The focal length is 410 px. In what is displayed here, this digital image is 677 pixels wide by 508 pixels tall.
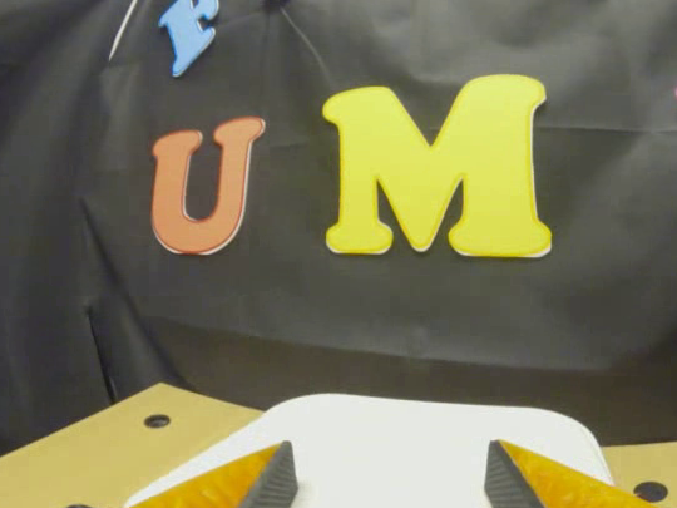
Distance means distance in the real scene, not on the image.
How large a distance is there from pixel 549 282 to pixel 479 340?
0.456 ft

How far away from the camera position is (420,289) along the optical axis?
57.6cm

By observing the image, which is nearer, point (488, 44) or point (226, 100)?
point (488, 44)

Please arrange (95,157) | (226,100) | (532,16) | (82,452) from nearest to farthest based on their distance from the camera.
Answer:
1. (532,16)
2. (82,452)
3. (226,100)
4. (95,157)

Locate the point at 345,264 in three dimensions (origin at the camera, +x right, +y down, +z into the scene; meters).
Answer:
(0.011, 0.018, 0.629)

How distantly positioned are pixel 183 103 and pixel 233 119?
0.177 m

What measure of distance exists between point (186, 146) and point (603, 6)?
0.826 m

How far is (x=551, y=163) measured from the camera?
46.8 centimetres

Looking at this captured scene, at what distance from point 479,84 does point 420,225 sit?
25.3 centimetres

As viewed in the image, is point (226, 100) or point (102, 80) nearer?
point (226, 100)

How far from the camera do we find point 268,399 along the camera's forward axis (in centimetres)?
72.4

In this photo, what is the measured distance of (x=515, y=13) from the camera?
469 mm

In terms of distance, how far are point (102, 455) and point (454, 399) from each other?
2.064 feet

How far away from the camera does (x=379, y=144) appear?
1.909 ft

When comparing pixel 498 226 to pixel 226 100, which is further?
pixel 226 100

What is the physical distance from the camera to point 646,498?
1.048 ft

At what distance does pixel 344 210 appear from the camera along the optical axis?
24.48 inches

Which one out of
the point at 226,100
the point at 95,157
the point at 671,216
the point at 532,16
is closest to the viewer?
the point at 671,216

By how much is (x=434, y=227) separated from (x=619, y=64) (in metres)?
0.402

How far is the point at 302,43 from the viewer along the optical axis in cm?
64.2

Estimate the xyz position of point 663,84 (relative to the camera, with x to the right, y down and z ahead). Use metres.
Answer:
(0.435, -0.287, 0.370)

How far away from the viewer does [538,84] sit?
0.464m

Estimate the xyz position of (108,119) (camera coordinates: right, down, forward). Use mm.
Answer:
(-623, -409, 879)
